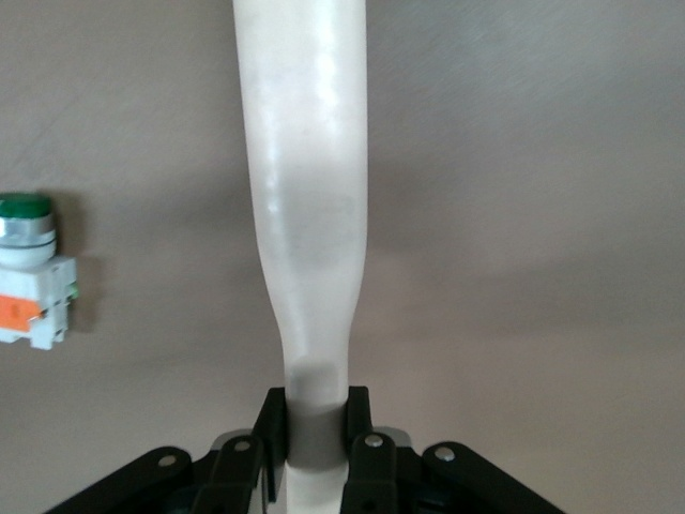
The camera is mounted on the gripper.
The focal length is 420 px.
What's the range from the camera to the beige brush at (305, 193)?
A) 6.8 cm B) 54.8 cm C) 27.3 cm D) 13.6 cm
D)
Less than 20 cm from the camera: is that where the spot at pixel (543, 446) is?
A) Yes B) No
B)
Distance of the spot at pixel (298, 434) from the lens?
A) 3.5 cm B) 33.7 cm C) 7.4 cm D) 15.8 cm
D)
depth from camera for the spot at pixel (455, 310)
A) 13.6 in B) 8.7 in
B)
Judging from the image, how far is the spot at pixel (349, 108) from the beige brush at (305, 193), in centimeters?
3.1 cm
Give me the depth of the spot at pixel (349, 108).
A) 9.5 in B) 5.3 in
B)
